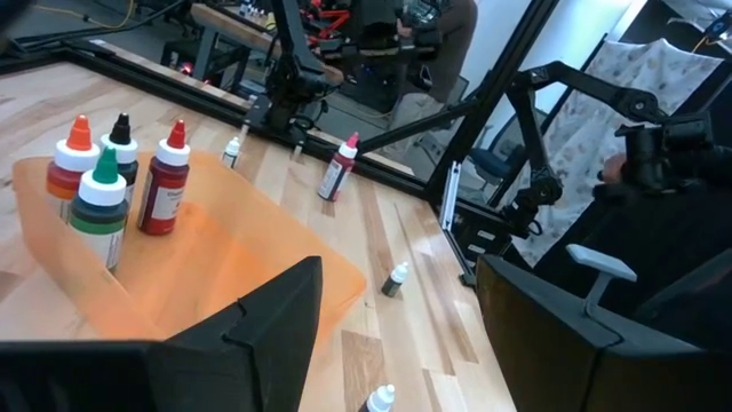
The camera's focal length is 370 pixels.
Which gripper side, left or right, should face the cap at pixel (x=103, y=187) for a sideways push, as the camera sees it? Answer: left
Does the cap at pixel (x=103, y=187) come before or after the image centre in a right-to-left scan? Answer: after
